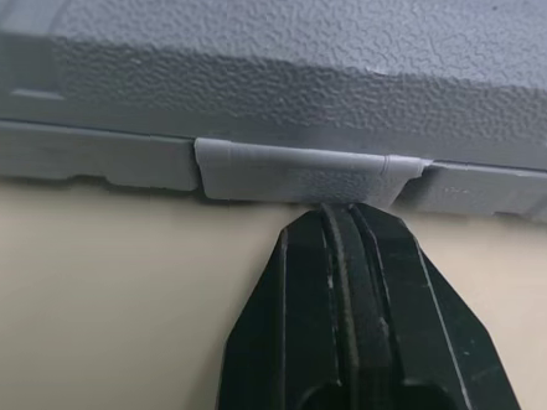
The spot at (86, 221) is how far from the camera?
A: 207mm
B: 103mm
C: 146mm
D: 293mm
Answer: B
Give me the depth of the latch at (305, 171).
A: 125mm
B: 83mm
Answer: B
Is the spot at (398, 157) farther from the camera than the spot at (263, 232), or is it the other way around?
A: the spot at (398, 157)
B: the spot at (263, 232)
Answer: B
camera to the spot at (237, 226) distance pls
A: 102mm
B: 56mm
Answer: A
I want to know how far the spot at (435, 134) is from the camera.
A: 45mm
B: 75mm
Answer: B
